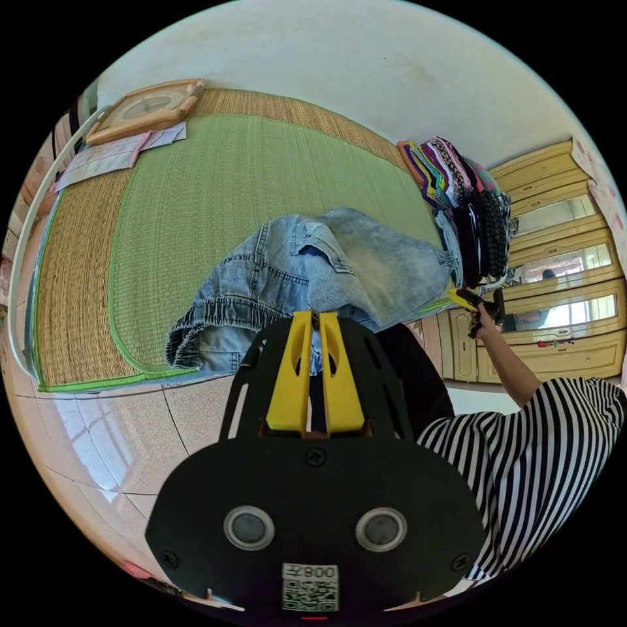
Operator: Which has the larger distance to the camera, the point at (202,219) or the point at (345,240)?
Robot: Between the point at (202,219) and the point at (345,240), the more distant from the lens is the point at (345,240).
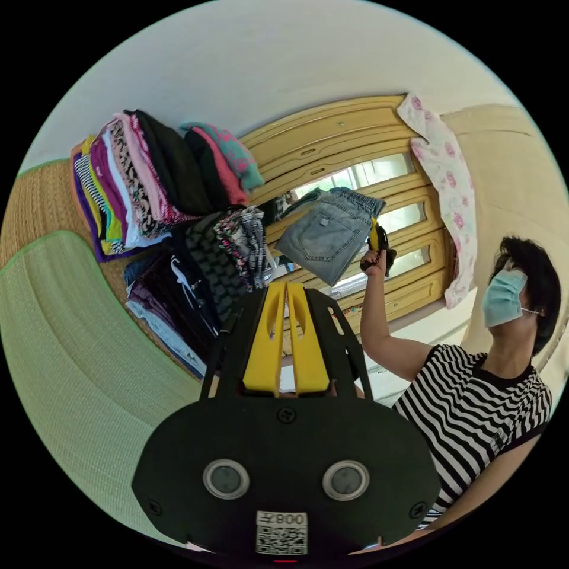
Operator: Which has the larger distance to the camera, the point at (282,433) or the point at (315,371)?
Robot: Between the point at (282,433) and the point at (315,371), the more distant from the lens is the point at (315,371).
